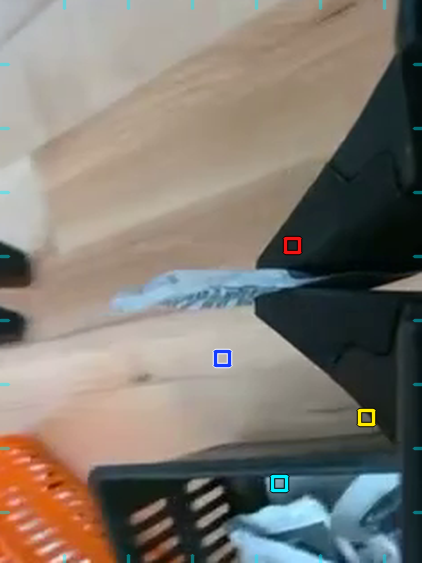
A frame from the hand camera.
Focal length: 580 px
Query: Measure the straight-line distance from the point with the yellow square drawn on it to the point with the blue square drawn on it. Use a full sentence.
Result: The actual distance between the point with the yellow square drawn on it and the point with the blue square drawn on it is close to 55 mm.
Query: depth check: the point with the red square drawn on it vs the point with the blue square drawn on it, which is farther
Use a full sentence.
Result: Of the point with the red square drawn on it and the point with the blue square drawn on it, the camera is farther from the point with the blue square drawn on it.
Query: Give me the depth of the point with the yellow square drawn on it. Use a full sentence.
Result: From where the picture was taken, the point with the yellow square drawn on it is about 181 mm away.
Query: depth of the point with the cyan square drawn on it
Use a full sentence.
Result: The camera is separated from the point with the cyan square drawn on it by 190 mm.
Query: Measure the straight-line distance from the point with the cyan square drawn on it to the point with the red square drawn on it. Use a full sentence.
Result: The point with the cyan square drawn on it and the point with the red square drawn on it sit about 124 mm from each other.
